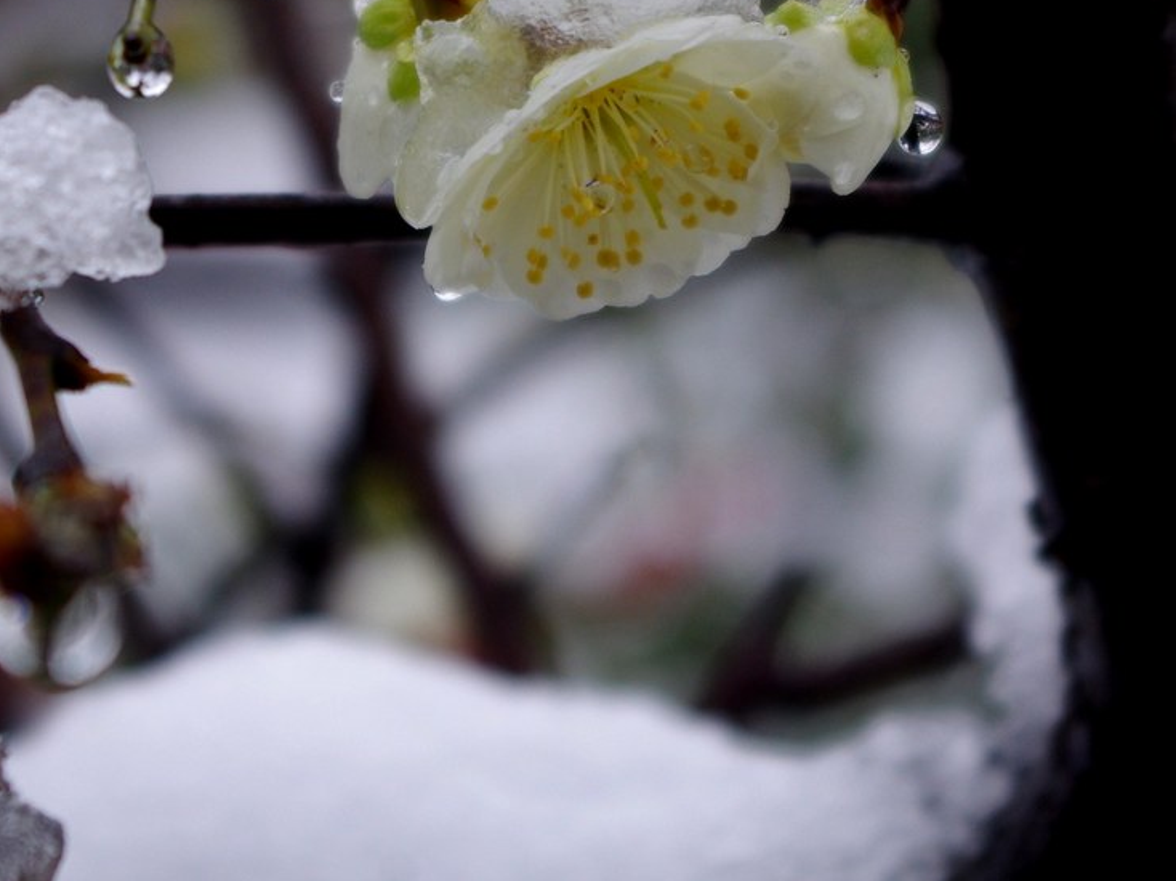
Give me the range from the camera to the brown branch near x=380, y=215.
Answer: About 16 centimetres.
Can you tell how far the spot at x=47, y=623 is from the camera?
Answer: About 13 centimetres.
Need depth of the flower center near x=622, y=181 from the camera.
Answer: About 18 centimetres.
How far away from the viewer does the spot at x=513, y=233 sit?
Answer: About 17 centimetres.
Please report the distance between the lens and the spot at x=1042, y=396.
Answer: About 18 centimetres.
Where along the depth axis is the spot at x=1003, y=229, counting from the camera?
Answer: About 18 centimetres.
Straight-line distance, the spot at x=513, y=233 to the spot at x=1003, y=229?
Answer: About 3 centimetres.
